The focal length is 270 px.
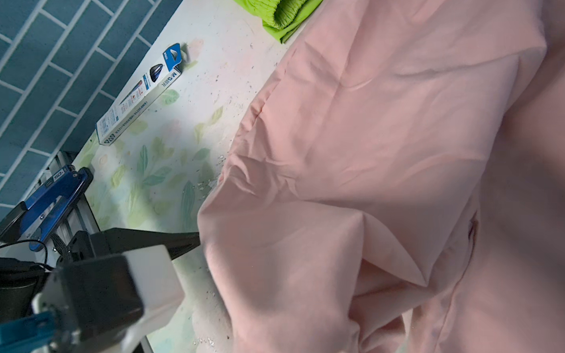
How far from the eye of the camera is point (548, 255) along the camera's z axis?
0.17 m

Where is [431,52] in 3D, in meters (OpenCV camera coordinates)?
(0.114, -0.088, 0.201)

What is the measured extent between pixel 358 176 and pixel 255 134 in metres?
0.11

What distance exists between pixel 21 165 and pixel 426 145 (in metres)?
0.69

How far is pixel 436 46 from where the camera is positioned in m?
0.20

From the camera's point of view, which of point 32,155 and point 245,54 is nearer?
point 245,54

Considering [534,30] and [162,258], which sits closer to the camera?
[162,258]

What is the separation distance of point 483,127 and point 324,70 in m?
0.14

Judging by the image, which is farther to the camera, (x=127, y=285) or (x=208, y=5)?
(x=208, y=5)

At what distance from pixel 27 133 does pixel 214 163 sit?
16.22 inches

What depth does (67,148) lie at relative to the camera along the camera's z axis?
22.53 inches

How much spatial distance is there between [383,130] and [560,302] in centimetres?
15.4

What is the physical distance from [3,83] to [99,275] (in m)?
0.55

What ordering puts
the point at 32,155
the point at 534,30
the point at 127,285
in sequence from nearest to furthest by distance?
the point at 127,285 < the point at 534,30 < the point at 32,155

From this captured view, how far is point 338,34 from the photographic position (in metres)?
0.24

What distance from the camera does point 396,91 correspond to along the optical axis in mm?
209

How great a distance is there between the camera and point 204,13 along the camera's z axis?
464 mm

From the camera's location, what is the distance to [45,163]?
0.56m

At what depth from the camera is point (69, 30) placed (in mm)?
478

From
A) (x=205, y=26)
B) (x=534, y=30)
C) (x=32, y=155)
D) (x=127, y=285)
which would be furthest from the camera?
(x=32, y=155)

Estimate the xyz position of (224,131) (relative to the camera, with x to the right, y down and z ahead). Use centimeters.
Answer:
(-7.6, -5.5, 36.7)

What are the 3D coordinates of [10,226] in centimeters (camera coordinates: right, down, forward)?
(-42.2, 7.3, 44.1)

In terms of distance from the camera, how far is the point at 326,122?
249mm
